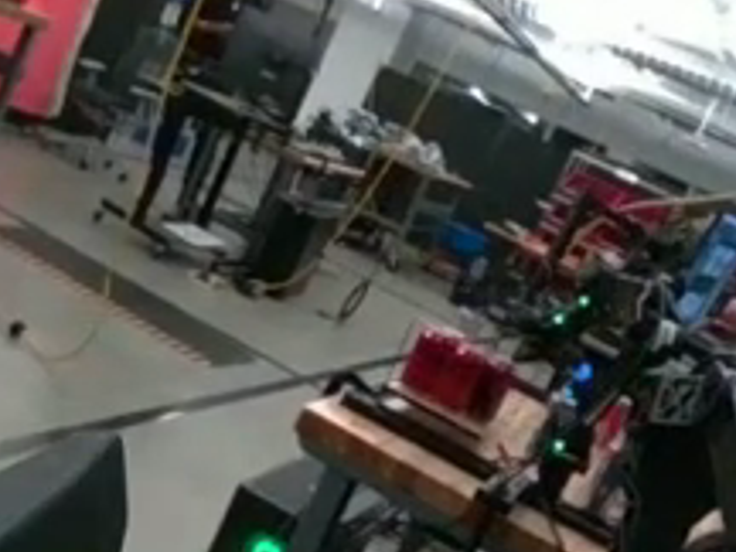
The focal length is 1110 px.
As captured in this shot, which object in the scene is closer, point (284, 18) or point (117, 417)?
point (117, 417)

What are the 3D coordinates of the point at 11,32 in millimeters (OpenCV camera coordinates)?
(-1927, -1319, 6068)

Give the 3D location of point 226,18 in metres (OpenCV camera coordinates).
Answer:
(-0.737, -1.347, 5.844)

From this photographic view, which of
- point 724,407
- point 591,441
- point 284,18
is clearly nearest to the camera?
point 724,407

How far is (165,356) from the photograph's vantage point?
15.742 feet

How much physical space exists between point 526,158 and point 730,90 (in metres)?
1.074

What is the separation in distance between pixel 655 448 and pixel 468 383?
1.322 m

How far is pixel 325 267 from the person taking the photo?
6550 mm

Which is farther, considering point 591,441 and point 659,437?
point 591,441

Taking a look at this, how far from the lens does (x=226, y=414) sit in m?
4.422

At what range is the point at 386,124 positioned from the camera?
5.982m

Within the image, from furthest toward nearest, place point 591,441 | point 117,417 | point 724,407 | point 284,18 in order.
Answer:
1. point 284,18
2. point 117,417
3. point 591,441
4. point 724,407

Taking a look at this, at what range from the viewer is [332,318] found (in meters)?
6.175

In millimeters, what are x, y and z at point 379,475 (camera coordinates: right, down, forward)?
(21, 335, 1849)

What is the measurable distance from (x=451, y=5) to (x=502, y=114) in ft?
2.054

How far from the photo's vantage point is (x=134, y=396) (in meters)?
4.176

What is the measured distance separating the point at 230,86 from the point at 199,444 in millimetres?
2524

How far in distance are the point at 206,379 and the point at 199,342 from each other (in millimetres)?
467

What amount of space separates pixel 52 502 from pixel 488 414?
202.7cm

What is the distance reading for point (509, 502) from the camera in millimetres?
1826

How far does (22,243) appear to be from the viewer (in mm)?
5487

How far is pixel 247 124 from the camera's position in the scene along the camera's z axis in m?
5.947

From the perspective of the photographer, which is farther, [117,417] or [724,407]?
[117,417]
